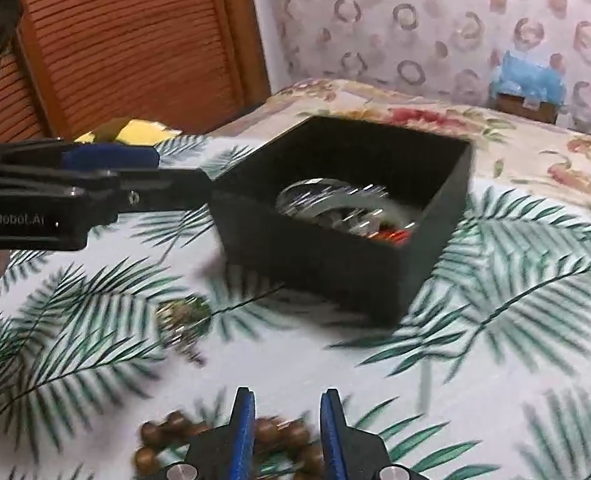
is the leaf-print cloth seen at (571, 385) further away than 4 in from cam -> yes
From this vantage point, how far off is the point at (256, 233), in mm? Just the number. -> 217
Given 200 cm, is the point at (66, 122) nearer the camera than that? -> yes
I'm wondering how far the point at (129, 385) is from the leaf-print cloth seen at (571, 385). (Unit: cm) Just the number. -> 23.7
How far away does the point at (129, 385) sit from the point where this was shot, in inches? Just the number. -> 7.5
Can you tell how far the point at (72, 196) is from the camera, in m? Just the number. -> 0.107
